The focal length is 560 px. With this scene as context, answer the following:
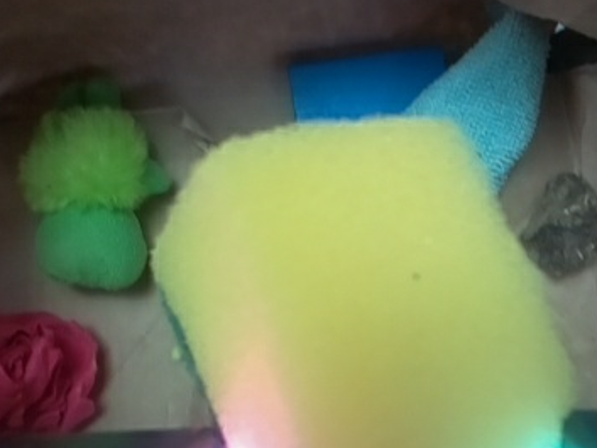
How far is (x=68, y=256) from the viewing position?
20.6cm

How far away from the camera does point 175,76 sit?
0.766 ft

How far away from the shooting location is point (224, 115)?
9.40 inches

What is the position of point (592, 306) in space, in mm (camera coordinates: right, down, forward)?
(128, 35, 229)

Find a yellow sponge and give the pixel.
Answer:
(364, 364)

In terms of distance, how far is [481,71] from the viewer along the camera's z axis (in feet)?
0.655

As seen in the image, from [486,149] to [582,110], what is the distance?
0.067m

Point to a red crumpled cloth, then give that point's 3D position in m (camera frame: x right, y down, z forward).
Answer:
(5, 371), at (-0.100, 0.049, 0.192)

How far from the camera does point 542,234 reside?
0.711ft

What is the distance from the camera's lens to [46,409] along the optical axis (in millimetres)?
203

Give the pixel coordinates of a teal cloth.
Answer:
(499, 83)

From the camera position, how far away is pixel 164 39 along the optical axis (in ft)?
0.717

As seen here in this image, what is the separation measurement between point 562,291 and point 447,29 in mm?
122

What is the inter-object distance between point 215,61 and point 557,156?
150mm

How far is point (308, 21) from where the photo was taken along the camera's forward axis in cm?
22.1

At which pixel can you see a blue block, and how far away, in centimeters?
(364, 80), 22.5 centimeters

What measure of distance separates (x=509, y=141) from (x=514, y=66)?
27 millimetres

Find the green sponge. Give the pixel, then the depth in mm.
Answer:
(95, 202), 204 mm

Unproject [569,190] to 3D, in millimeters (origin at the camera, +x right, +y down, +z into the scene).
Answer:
(107, -14, 213)
